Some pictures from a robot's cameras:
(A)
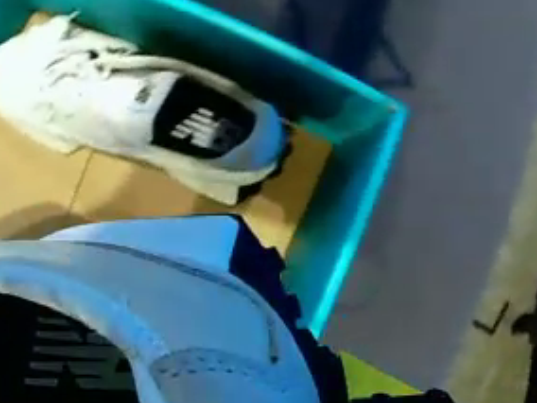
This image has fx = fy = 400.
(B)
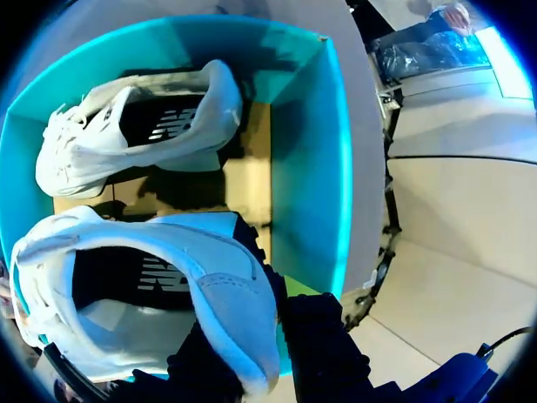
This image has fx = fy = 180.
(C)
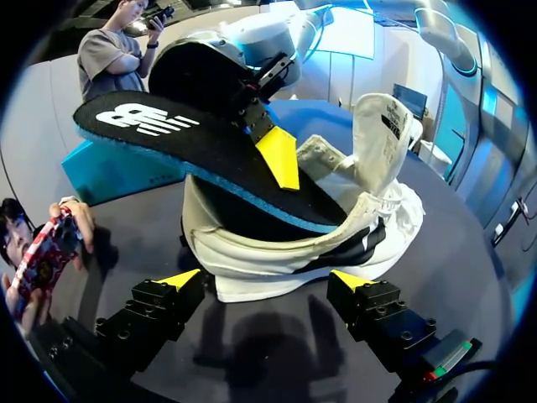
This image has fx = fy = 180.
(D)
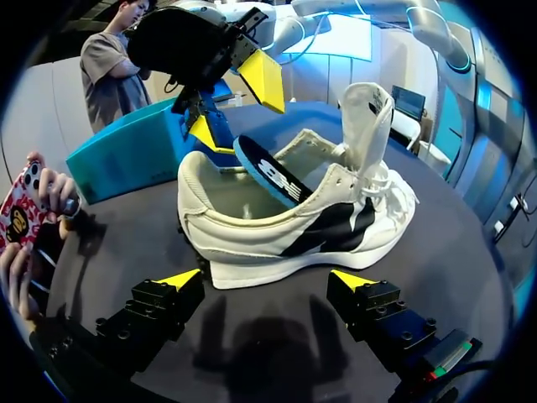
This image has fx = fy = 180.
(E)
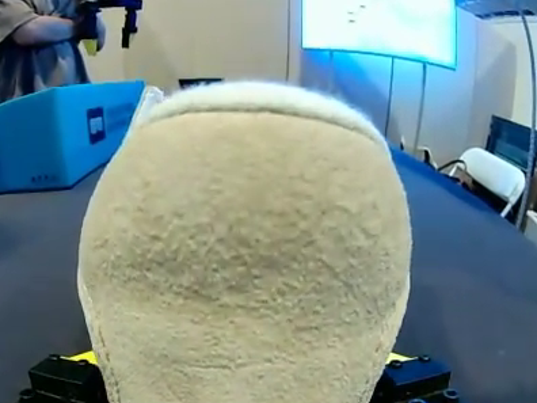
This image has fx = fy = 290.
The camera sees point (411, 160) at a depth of 578 mm.
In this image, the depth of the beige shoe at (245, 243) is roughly 44 mm.
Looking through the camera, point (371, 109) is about 2039 mm away.
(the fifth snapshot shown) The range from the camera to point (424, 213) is 314 mm.
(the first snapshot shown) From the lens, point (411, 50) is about 400 mm away.
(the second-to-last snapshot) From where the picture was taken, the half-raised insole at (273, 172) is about 124 mm away.
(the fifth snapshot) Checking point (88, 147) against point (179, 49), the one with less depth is point (88, 147).
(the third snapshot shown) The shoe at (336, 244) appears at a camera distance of 111 mm.
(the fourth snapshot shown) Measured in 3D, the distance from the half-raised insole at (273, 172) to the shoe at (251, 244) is 54 mm.
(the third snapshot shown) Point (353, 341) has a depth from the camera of 117 mm.
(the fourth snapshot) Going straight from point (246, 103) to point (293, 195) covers 2292 mm.
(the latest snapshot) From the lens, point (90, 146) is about 374 mm away.
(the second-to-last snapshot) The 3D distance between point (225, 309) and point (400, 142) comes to 1426 mm.
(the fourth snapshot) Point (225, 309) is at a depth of 148 mm.
